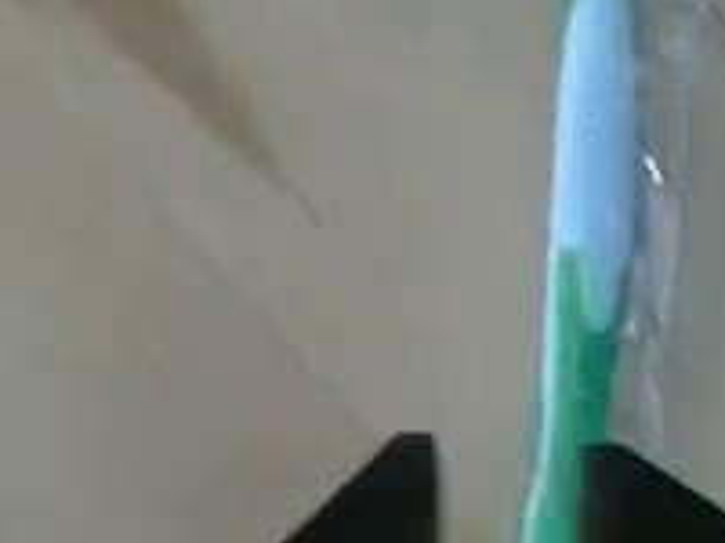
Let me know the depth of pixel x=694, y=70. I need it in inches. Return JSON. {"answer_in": 8.1}
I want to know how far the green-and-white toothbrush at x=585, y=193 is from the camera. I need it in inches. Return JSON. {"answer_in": 7.6}
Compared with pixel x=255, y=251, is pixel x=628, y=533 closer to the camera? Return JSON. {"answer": true}
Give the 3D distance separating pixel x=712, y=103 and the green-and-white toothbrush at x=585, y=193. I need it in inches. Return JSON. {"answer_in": 1.2}
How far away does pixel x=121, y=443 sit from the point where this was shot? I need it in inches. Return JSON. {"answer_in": 6.9}
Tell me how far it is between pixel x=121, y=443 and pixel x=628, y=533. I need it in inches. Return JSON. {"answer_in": 4.2}
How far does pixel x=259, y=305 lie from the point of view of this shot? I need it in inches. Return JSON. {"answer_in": 7.2}
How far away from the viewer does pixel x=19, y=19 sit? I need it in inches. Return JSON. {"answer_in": 7.6}
